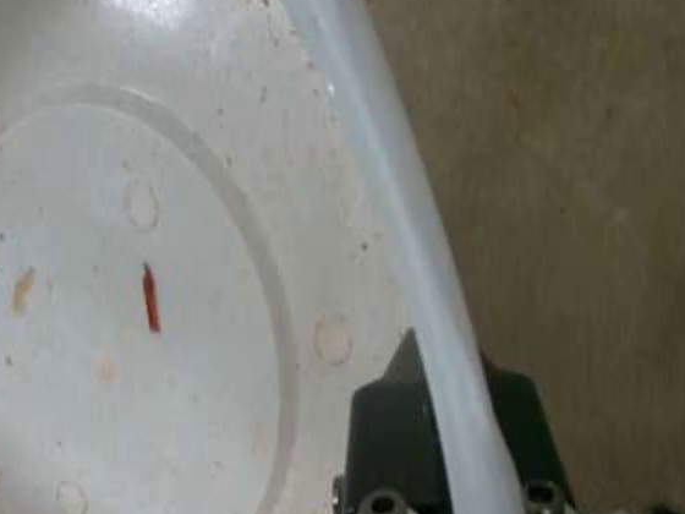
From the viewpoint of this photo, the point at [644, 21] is 0.611 m away.
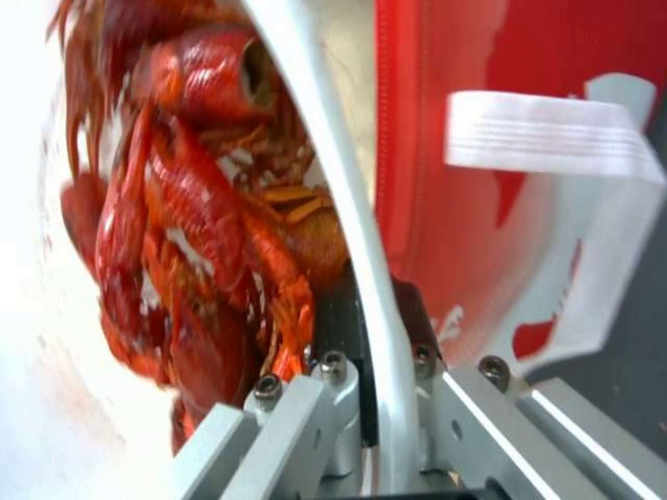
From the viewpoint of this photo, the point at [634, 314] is 0.308 m away.
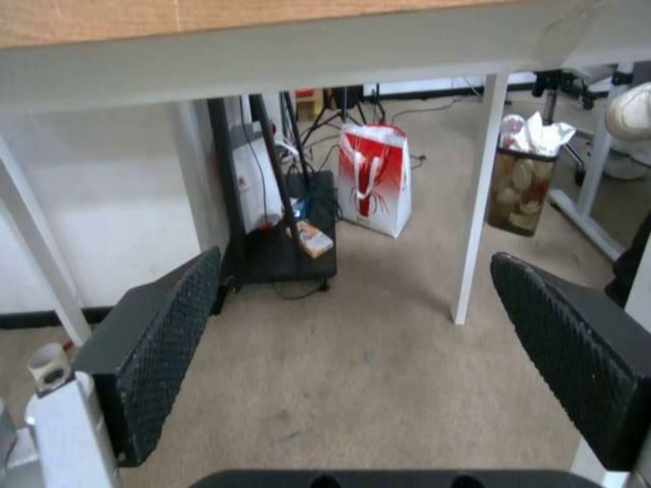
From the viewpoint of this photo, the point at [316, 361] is 0.954 m away.
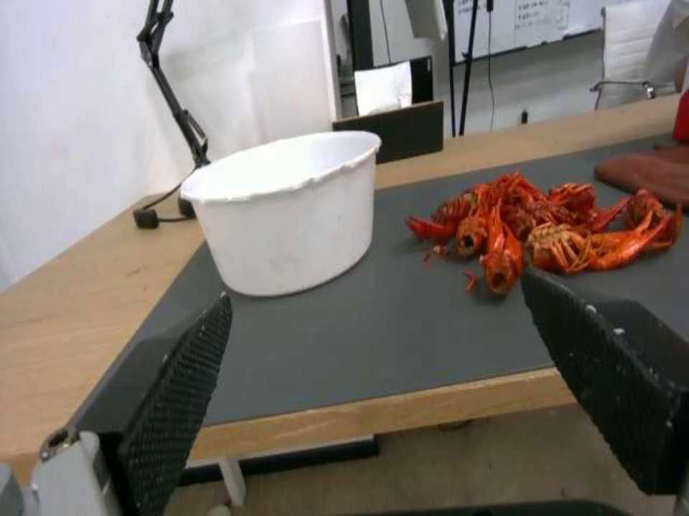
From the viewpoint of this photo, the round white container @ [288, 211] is 0.325 m away.
